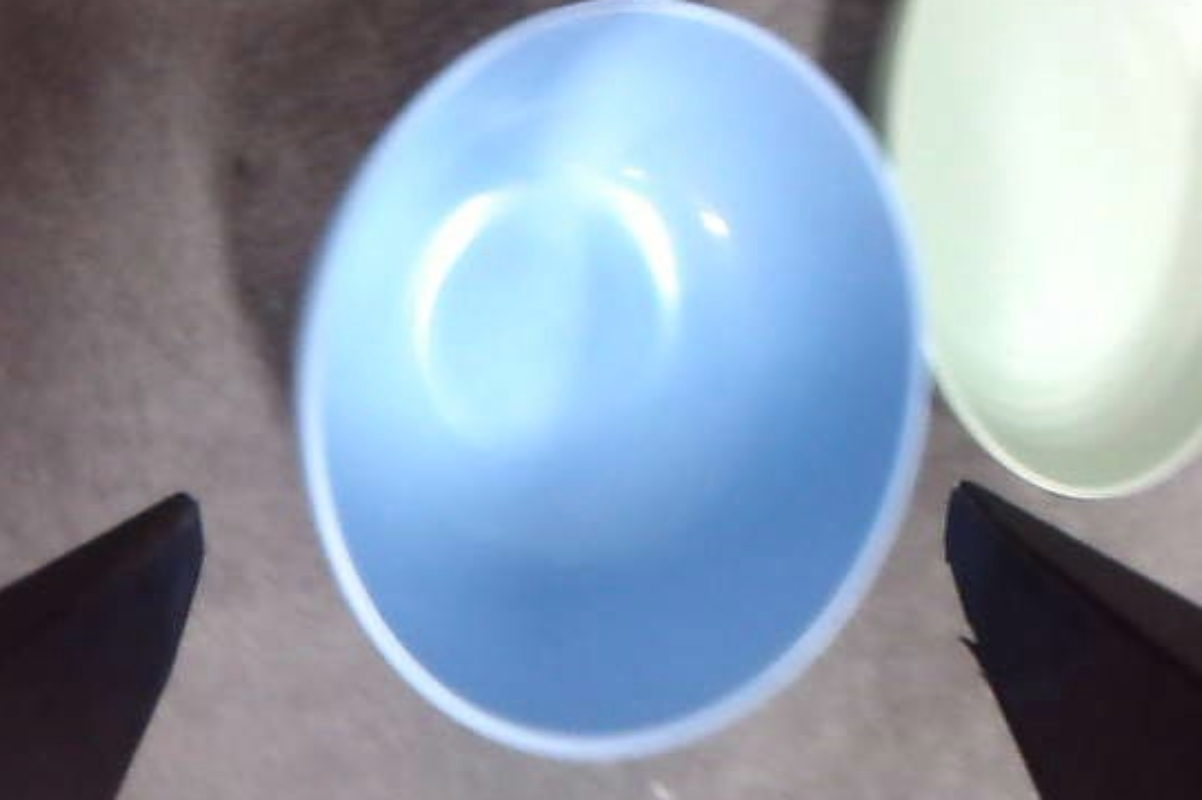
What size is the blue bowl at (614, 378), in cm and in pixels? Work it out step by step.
Real size ≈ 13.5 cm
Edges: (561, 10), (659, 747)
Apparent size = sqrt((659 - 561)^2 + (747 - 10)^2) = 743 px
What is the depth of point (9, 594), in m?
0.096
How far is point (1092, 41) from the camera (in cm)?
32.4
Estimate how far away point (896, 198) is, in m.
0.212
